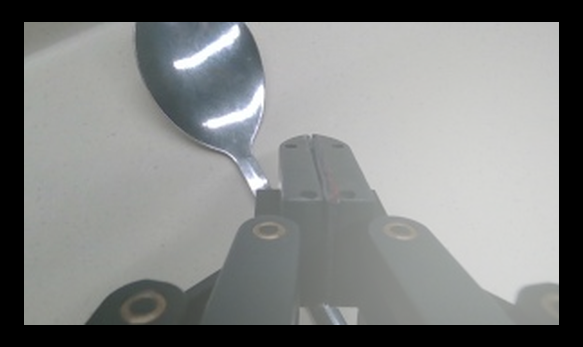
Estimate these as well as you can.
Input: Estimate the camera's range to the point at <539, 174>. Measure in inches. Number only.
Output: 5.2
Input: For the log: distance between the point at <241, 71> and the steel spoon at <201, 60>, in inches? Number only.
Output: 0.4
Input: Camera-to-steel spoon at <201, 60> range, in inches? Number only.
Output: 3.8
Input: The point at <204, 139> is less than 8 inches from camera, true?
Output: yes
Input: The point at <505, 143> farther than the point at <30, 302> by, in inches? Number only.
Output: 1.3
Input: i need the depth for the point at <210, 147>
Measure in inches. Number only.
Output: 4.4
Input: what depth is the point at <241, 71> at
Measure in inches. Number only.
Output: 3.9
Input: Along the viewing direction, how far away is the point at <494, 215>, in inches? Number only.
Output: 4.9
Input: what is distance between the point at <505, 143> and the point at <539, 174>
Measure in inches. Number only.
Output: 0.6
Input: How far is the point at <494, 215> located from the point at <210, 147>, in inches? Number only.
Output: 3.5
